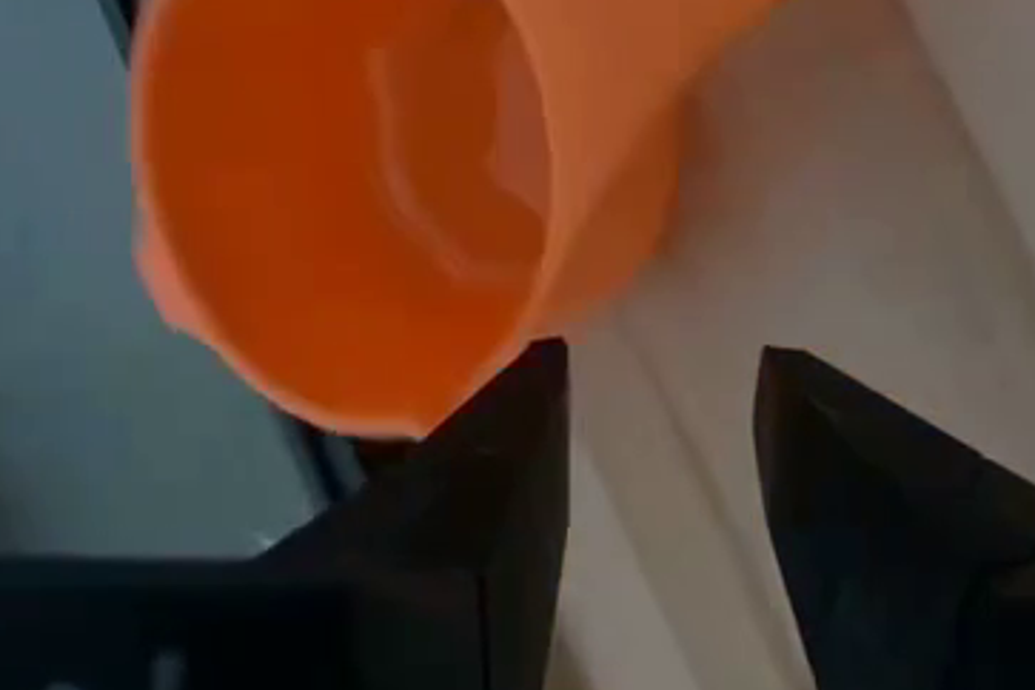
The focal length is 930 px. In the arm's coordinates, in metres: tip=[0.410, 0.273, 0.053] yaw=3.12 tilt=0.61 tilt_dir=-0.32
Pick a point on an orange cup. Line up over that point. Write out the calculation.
Orange cup: pixel (446, 15)
Where the gripper would land: (842, 290)
Offset right in the picture ≈ -0.064 m
Offset up in the picture ≈ 0.046 m
Picture right, in the arm's axes = (cos(yaw), sin(yaw)) = (cos(3.12), sin(3.12)) = (-1.000, 0.022)
Picture up, in the arm's axes = (-sin(yaw), cos(yaw)) = (-0.022, -1.000)
Move = offset right × picture right + offset up × picture up = -0.064 × (-1.000, 0.022) + 0.046 × (-0.022, -1.000) = (0.063, -0.047) m
Goal = tip + move = (0.410, 0.273) + (0.063, -0.047) = (0.473, 0.226) m
Length of the move = √(0.063² + (-0.047)²) = 0.079 m
Already lined up (within 0.02 m)? 0.079 ≥ 0.02, so no
